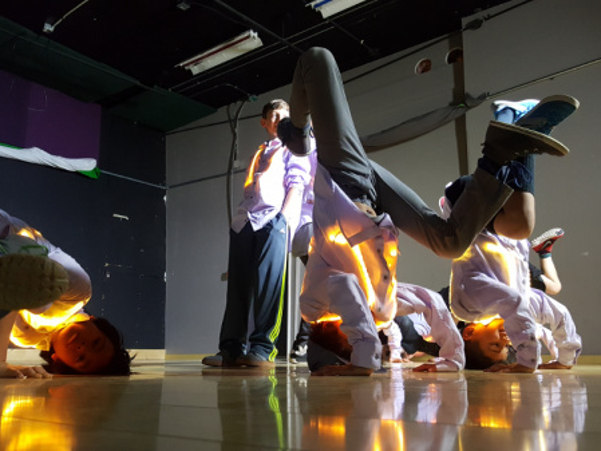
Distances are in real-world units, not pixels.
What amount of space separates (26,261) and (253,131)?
17.6ft

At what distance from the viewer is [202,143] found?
24.5 ft

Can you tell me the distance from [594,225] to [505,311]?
239 centimetres

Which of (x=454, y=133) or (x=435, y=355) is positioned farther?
(x=454, y=133)

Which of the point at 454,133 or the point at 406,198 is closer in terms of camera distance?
the point at 406,198

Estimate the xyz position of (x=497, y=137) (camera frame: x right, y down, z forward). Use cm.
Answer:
(57, -26, 176)

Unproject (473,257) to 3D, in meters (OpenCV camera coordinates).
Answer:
(0.76, 0.14, 2.67)

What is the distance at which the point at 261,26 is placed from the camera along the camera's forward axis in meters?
5.46

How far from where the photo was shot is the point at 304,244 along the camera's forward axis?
3715 millimetres

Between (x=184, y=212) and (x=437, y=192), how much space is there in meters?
3.48

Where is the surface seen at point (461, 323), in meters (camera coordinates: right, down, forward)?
(0.97, 0.59, 3.63)

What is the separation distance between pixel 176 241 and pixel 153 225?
0.34m

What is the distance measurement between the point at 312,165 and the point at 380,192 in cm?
117

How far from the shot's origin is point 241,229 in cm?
337

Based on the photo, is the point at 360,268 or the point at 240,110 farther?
the point at 240,110

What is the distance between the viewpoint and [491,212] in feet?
6.16

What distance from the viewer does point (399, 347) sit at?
140 inches

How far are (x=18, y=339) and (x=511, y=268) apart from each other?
2.15m

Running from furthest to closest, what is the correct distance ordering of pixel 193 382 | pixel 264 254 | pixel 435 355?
pixel 435 355 → pixel 264 254 → pixel 193 382

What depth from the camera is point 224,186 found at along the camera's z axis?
23.4 feet

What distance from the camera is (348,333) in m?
1.87

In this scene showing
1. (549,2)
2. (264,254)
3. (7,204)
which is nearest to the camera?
(264,254)

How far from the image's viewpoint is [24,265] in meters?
1.69
